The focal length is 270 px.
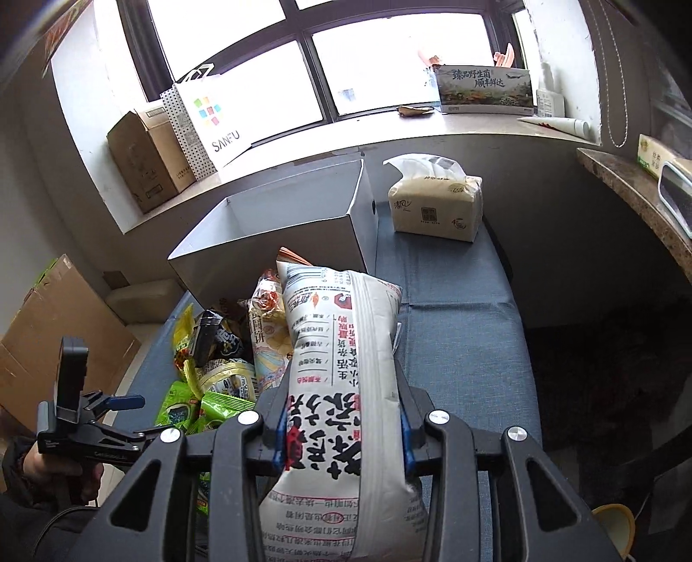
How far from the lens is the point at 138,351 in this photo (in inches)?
31.85

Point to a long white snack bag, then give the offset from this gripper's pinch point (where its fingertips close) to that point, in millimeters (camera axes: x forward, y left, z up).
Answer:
(341, 389), offset (-42, 1, 6)

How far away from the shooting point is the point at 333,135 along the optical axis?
62.0 centimetres

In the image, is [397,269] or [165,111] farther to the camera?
[165,111]

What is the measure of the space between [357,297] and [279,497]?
86 mm

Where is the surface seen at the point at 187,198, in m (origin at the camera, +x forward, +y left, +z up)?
(0.619, 0.429, 0.283)

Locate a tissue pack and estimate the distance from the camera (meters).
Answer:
[434,205], 0.350 meters

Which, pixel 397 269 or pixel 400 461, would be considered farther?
pixel 397 269

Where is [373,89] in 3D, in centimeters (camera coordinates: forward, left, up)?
(77.8, -12.6, 80.2)

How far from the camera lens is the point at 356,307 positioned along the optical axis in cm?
11.3

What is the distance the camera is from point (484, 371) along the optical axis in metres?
0.225

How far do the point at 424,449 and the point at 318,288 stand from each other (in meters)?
0.079

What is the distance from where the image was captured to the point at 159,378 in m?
0.339

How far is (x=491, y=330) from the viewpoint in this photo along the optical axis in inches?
9.97

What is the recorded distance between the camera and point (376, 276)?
364 millimetres

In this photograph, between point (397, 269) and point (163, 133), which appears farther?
point (163, 133)

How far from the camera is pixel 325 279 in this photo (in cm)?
12.3

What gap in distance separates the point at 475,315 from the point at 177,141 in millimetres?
1048
